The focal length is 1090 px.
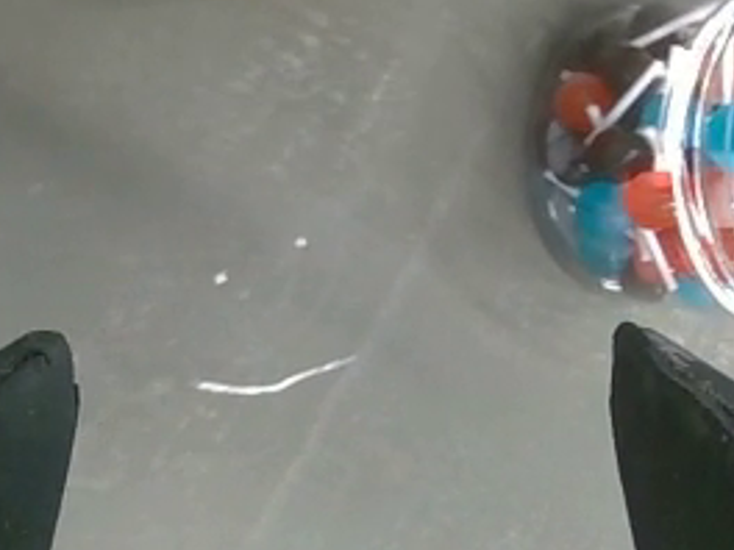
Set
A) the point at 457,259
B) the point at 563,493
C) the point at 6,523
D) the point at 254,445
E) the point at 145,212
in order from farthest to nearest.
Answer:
the point at 563,493
the point at 457,259
the point at 254,445
the point at 145,212
the point at 6,523

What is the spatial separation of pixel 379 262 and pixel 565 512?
0.310 feet

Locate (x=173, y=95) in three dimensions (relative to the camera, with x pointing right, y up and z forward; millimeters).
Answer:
(-41, 38, 229)

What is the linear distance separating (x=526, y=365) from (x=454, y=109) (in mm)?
71

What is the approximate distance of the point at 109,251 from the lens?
0.743 ft

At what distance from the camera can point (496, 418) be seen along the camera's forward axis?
28.6 cm

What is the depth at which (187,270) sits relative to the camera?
23.6 cm

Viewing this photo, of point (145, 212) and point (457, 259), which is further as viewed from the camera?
point (457, 259)

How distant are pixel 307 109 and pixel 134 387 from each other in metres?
0.073

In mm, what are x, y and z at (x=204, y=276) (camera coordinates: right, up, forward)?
(-36, 0, 238)

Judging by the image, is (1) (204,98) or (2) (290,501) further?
(2) (290,501)

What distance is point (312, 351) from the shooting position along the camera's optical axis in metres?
0.255

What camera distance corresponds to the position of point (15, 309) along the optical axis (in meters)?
0.218

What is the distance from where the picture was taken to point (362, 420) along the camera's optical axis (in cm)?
26.4

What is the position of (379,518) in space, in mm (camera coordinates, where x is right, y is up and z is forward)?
(3, -60, 270)

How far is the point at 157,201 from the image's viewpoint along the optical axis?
0.755 ft

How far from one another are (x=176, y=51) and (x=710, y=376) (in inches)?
5.64

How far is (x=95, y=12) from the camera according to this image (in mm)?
218

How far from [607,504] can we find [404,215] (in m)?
0.109

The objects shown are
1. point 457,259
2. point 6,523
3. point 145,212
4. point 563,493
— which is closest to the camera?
point 6,523

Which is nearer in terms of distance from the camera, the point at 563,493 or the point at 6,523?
the point at 6,523

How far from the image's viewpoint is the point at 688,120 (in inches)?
9.77

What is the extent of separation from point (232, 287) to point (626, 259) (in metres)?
0.100
